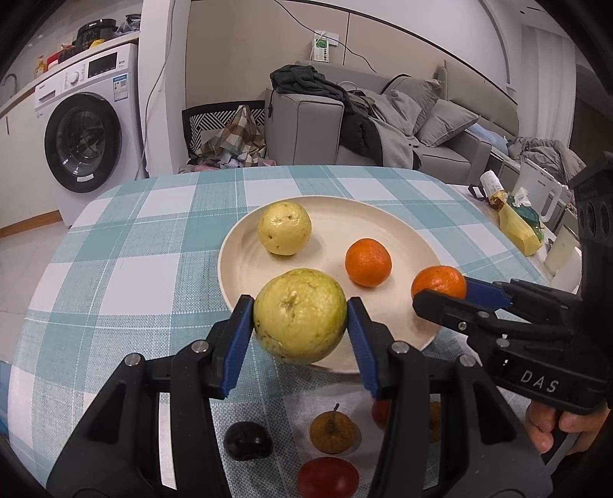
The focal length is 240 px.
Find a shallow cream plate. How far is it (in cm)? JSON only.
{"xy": [245, 265], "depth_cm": 19.9}
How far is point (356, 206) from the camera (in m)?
0.260
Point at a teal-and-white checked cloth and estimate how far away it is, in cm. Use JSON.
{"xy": [130, 279], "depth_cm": 17.7}
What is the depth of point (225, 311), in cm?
16.9
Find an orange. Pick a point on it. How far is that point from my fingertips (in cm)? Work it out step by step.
Where the fingertips would meet: at (299, 302), depth: about 13.1 cm
Orange: at (367, 258), depth: about 17.7 cm
Ahead = object depth - fingertip depth = 17.7 - 13.1 = 4.6 cm
Right of the fingertips: about 5.2 cm
Down from the fingertips: about -2.2 cm
Total distance = sqrt(ahead^2 + right^2 + down^2) = sqrt(4.6^2 + 5.2^2 + (-2.2)^2) = 7.3 cm
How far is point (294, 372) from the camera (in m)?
0.138
